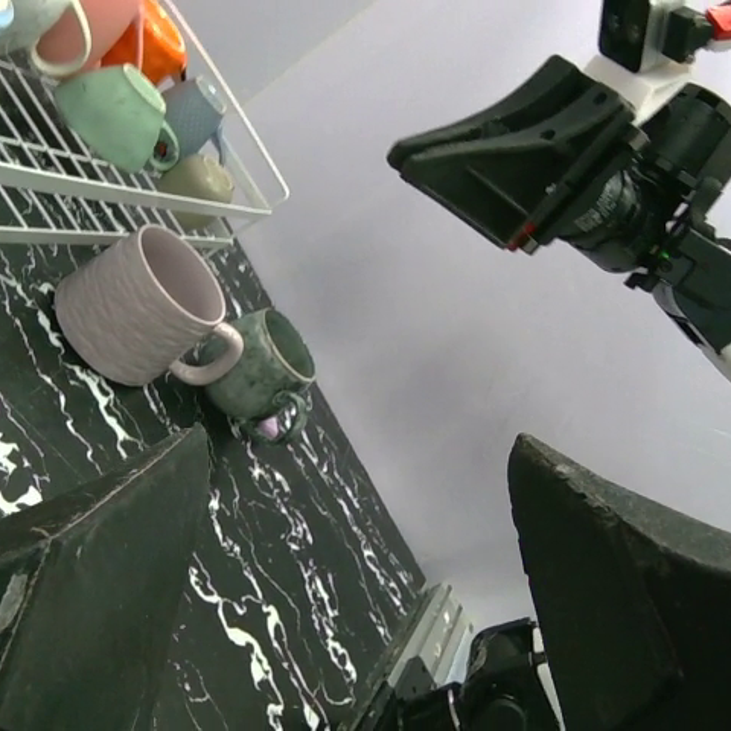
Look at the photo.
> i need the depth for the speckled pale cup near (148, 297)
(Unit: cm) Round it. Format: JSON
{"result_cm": 41}
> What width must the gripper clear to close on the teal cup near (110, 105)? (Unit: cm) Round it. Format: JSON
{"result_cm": 8}
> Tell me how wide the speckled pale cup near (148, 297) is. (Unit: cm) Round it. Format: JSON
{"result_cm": 12}
